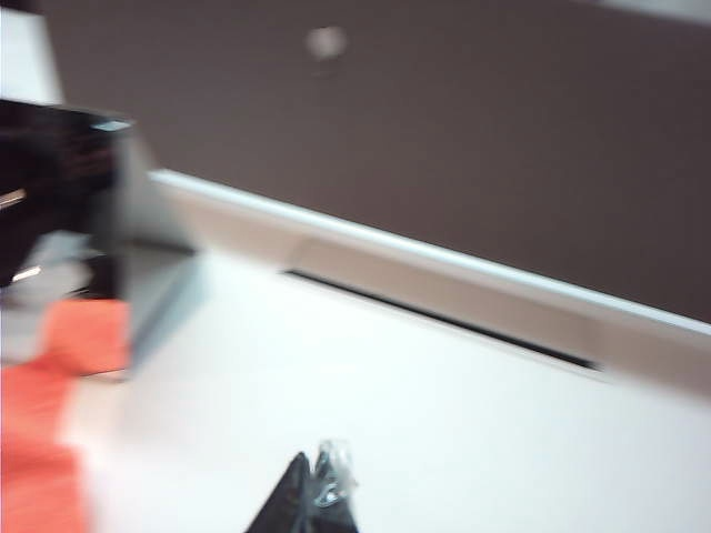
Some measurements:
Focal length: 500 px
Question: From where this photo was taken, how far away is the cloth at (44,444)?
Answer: Roughly 34.9 centimetres.

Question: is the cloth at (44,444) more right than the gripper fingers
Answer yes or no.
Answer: No.

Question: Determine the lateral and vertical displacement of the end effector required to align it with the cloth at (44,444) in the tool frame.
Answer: 21.3 centimetres to the left / 20.7 centimetres down.

